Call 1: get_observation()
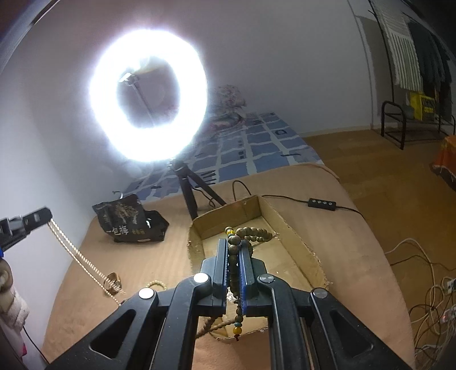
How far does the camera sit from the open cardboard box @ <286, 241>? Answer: That's 30.8 centimeters.
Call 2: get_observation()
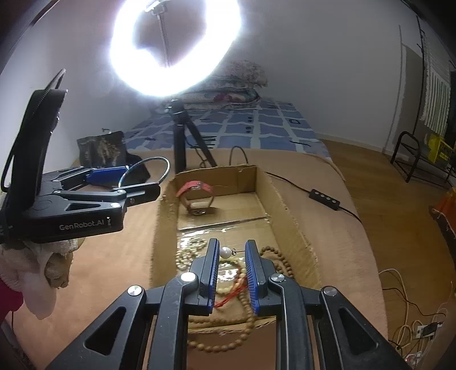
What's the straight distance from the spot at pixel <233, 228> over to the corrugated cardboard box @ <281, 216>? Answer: Around 8.1 centimeters, point to point.
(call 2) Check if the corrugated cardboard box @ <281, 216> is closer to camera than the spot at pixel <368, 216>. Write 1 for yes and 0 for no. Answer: 1
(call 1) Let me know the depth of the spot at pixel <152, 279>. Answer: 34.3 centimeters, roughly.
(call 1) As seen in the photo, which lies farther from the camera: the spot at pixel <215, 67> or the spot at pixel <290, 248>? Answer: The more distant is the spot at pixel <215, 67>.
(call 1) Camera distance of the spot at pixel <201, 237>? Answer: Depth: 39.6 centimeters.
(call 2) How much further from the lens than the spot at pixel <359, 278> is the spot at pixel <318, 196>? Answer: Estimated 13.3 centimeters.
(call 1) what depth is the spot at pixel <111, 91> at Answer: It's roughly 25.9 centimeters from the lens.
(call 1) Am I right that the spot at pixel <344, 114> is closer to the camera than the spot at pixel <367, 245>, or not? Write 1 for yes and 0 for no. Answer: 0
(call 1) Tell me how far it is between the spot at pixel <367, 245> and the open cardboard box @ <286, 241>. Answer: ~17.3 centimeters
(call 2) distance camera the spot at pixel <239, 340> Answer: 10.5 centimeters or so.
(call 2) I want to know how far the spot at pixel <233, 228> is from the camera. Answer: About 28.4 centimeters from the camera.
